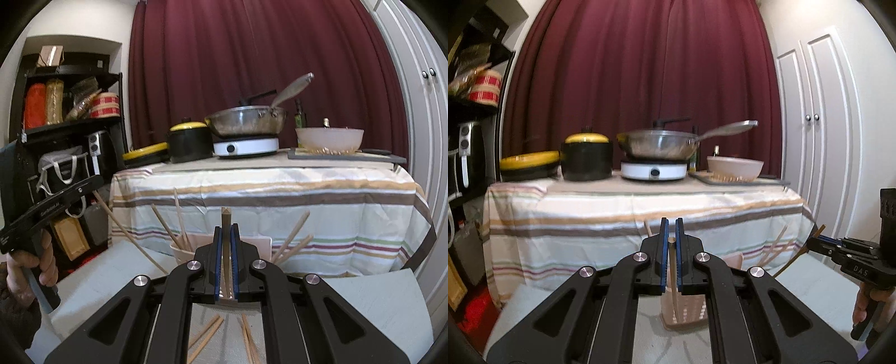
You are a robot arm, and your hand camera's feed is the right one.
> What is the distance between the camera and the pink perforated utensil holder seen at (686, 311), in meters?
0.262
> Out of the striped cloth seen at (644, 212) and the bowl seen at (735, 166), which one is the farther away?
bowl
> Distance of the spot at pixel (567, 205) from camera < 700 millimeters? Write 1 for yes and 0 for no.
1
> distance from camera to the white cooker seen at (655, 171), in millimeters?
538
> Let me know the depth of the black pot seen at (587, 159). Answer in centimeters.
54.8
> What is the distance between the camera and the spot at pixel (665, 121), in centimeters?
64.6
